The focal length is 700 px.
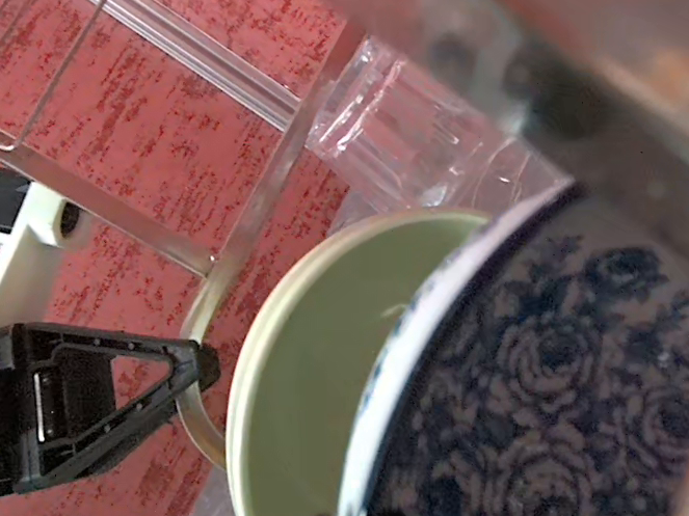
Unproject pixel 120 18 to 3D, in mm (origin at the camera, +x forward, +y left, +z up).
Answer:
(809, 268, 271)

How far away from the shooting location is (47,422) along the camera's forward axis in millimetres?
318

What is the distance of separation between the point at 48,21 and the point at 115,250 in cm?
26.2

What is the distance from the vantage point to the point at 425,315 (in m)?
0.10

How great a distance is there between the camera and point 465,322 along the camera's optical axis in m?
0.10

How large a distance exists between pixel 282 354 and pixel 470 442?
8.3 centimetres

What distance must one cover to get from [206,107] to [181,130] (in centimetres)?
4.1

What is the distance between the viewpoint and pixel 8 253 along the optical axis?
34.3cm

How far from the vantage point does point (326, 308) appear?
18.9 cm

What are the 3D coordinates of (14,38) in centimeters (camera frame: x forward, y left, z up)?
(77.3, 37.6, 23.6)

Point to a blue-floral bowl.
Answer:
[551,435]

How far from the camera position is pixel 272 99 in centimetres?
85.5

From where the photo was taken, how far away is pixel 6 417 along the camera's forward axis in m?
0.31

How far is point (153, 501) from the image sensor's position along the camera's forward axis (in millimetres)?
811

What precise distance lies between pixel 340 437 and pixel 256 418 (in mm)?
26
